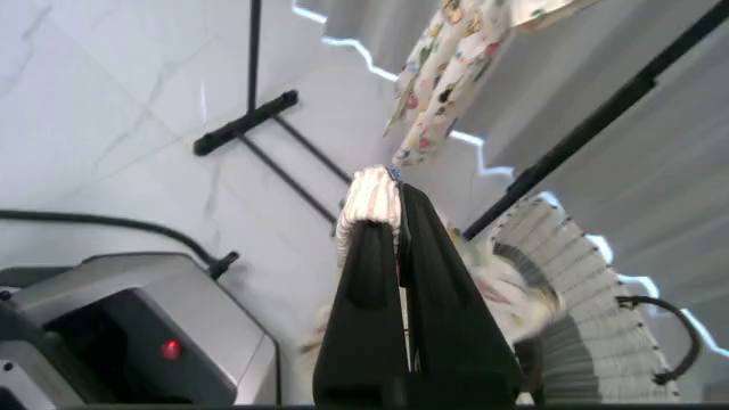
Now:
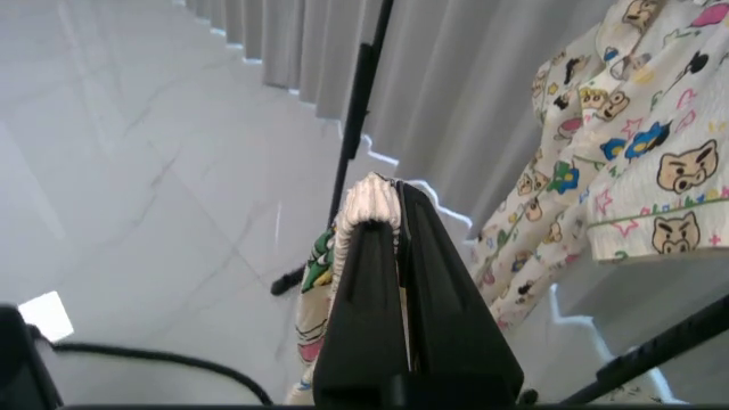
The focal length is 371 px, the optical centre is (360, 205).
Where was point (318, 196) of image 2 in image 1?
[238, 54]
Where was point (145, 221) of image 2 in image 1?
[26, 80]
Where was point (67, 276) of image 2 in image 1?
out of view
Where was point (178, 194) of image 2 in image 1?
[64, 49]
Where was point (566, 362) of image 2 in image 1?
[486, 206]
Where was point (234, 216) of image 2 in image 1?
[140, 75]
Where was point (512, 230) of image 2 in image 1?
[433, 42]
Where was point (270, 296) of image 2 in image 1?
[193, 157]
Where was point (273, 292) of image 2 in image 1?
[196, 152]
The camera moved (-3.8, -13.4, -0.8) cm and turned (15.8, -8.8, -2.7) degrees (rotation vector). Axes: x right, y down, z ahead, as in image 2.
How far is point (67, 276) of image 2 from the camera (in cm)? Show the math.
In image 1: out of view, so can't triangulate
Depth by eye ≈ 105.8 cm
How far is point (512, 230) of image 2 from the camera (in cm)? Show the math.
In image 1: (433, 42)
Lens distortion: small
With the camera's turn undone = (433, 42) rotated by (-15.8, 8.8, 2.7) degrees = (492, 154)
Shift in y = 154 − 230 = -76 px
Pixels from centre = 154 − 205 = -51 px
Depth = (focal length × move down − pixels from centre × move ahead) / shift = (371 × (-13.4) − (-51) × (-0.8)) / (-76) = (-4971.4 − 40.8) / (-76) = -5012.2 / (-76) = 66.0 cm
